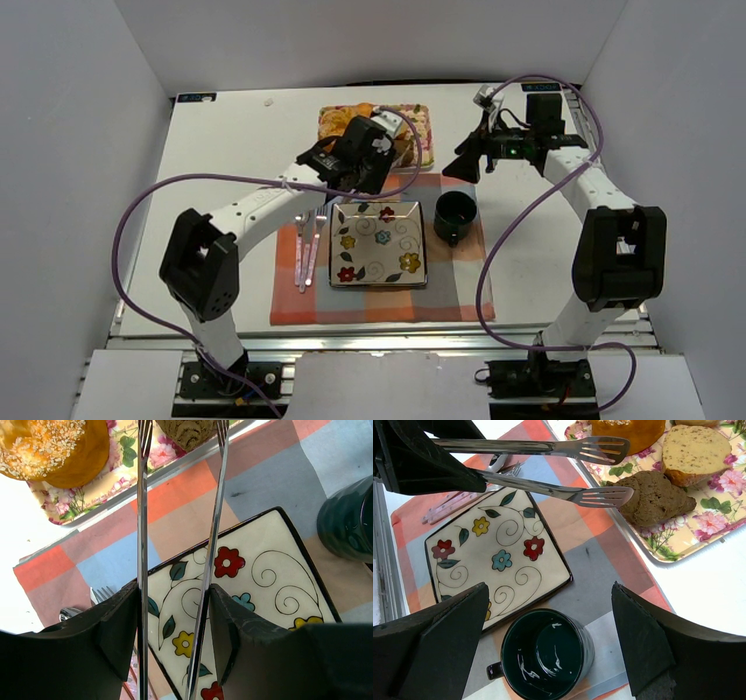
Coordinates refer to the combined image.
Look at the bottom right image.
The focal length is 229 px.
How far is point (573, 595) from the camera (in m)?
0.31
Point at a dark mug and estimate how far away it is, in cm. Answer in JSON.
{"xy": [545, 656], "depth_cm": 28.7}
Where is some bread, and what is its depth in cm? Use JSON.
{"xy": [656, 496], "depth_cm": 26.8}
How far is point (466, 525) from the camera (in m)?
0.40
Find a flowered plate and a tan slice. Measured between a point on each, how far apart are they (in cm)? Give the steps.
Flowered plate: pixel (498, 545), depth ≈ 36.9 cm
Tan slice: pixel (693, 449), depth ≈ 28.2 cm
Gap in the image plane ≈ 29.0 cm
Depth gap = 36.9 - 28.2 = 8.7 cm
Straight-line distance = √(gap in the image plane² + depth gap²) = √(29.0² + 8.7²) = 30.3 cm
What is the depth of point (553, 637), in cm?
29.2
